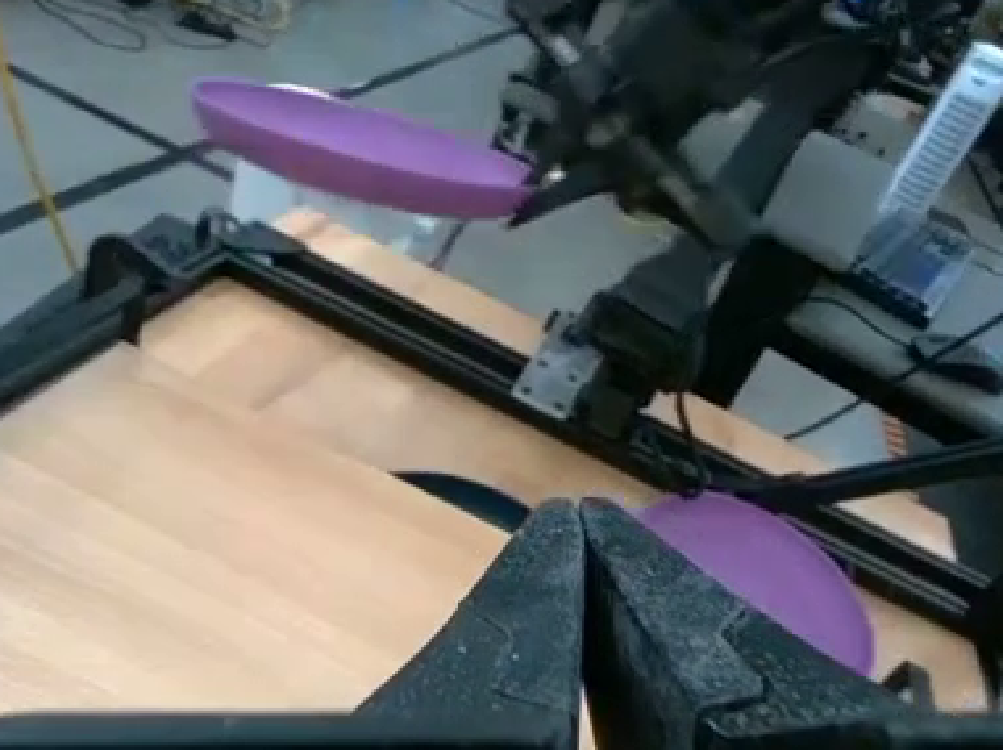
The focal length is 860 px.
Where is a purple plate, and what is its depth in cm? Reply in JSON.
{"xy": [746, 548], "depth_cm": 67.4}
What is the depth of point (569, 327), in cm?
74.1
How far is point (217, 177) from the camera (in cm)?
276.6
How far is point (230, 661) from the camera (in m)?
0.305
